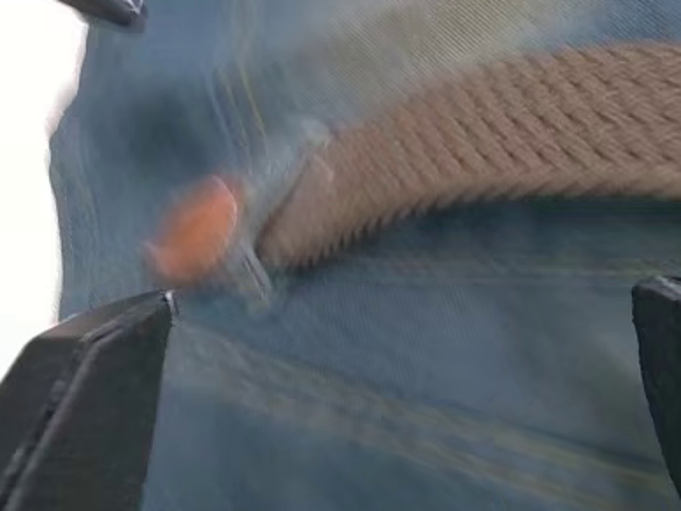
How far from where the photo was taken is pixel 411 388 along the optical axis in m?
0.13

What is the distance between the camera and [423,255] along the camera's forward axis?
0.13 m

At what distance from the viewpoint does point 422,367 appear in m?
0.13

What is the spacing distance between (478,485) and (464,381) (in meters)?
0.02

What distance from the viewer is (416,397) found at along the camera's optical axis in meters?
0.13

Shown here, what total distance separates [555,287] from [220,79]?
4.90 inches

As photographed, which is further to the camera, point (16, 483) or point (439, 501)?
point (439, 501)

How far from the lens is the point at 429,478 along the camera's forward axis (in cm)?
12.0

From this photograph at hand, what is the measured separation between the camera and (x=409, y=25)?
0.561ft

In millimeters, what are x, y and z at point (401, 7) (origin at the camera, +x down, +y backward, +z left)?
(-64, -175, -16)

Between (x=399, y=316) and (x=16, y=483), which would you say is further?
(x=399, y=316)

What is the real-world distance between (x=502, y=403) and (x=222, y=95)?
4.89 inches

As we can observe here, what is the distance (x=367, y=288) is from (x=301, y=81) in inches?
2.71

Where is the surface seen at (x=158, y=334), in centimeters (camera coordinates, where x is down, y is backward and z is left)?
(1.1, -9.7, 2.5)

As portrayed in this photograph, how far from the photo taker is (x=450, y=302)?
5.05 inches

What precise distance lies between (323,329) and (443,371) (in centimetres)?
3.1

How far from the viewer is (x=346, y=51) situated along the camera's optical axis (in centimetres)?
17.9

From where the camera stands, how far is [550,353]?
0.11 m

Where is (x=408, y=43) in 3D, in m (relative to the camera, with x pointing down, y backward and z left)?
(-0.053, -0.169, -0.017)

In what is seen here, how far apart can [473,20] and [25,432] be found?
13.3cm
